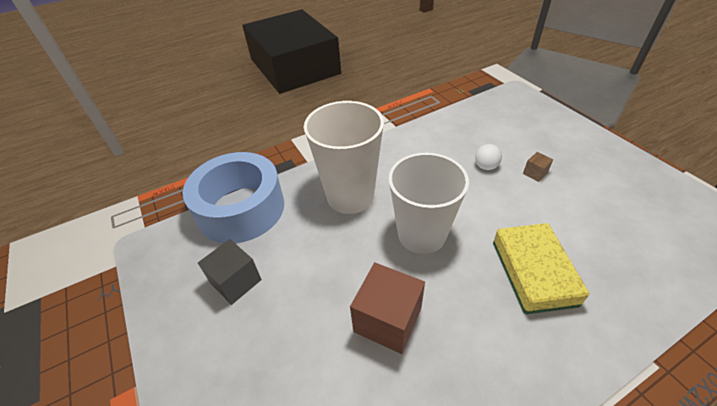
is the sponge seen at (539,269) more distant from the lens than the ball seen at (488,156)
Answer:
no
I want the one farther from the camera, pixel (50,215) or pixel (421,240).
Answer:
pixel (50,215)
How far from the camera would you say pixel (588,181) is? Measure in centimetres. Just the number.
Answer:
50.2
Which of these is closer to the viewer: the cube seen at (230,271) or pixel (121,222)?
Answer:
cube seen at (230,271)
Find out if pixel (555,259) is farther than 60 centimeters from the camera
Answer:
no
What's the depth to pixel (491,237)? Measure in centimetres. Just the number.
Answer:
44.9
how far is the sponge seen at (539,269) from the cube seen at (230,271) in real life
Measure in centimetres. Just the number.
Answer:
30.8
